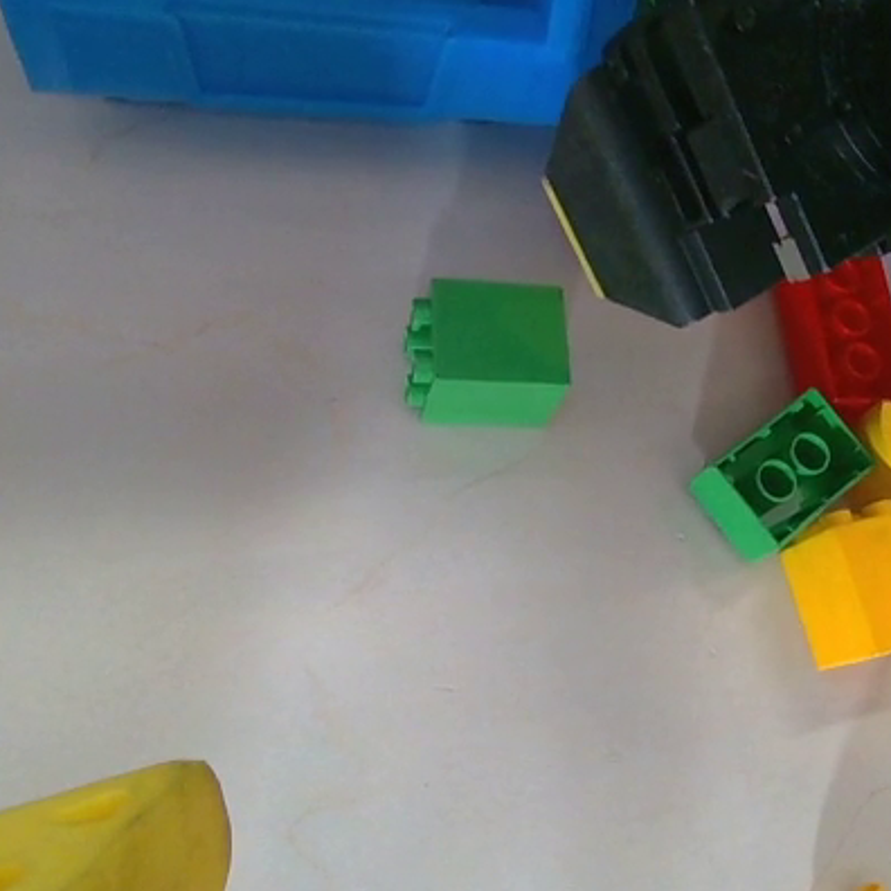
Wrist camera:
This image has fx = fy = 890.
For the green lego @ 489,358, the width is 4.6 cm.
In camera coordinates, the green lego @ 489,358 has a depth of 24.2 cm.
